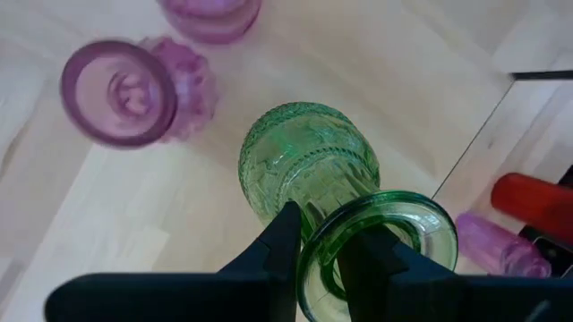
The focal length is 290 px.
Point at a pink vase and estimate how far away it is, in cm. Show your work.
Position in the image: (213, 21)
Edge pixels: (169, 21), (253, 21)
Span in the image = 253 − 169 = 84 px
Physical span ≈ 5.6 cm
Distance = focal length × physical span ÷ span in the image = 290 × 5.6 ÷ 84 = 19.3 cm
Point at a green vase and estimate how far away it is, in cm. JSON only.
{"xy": [309, 162], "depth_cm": 12.4}
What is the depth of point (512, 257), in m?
0.281
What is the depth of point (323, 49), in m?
0.218
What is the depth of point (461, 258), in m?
0.357
